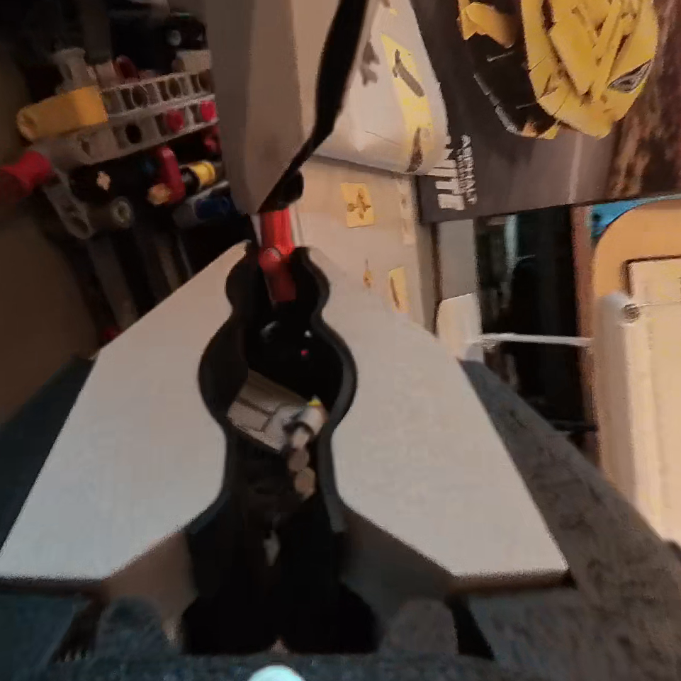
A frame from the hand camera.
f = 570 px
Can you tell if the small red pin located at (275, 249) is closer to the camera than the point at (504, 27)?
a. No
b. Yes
b. Yes
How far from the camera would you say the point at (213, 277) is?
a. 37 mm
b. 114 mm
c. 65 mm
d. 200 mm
b. 114 mm
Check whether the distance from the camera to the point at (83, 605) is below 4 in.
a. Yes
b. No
a. Yes
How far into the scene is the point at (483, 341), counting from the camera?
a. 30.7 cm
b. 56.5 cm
b. 56.5 cm
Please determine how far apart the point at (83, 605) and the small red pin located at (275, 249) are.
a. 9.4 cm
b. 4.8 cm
a. 9.4 cm
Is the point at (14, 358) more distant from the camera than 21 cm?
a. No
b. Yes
a. No
